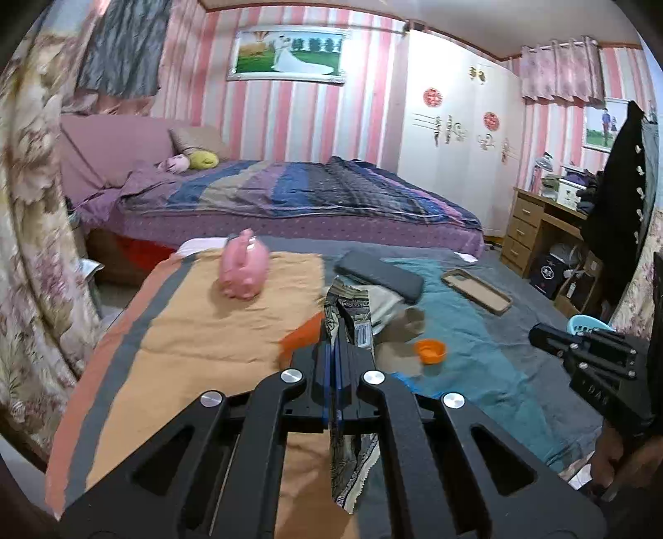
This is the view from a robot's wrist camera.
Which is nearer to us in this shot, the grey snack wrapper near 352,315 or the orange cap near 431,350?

The grey snack wrapper is nearer the lens.

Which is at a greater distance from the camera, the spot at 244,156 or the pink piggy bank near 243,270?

The spot at 244,156.

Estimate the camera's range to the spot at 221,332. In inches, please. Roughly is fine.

Approximately 11 inches.

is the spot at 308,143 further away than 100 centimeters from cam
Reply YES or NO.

YES.

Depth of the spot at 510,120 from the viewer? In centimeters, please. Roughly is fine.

The camera is 201 centimeters from the spot at 510,120.

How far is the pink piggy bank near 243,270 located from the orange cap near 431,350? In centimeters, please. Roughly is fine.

Looks like 27 centimeters.

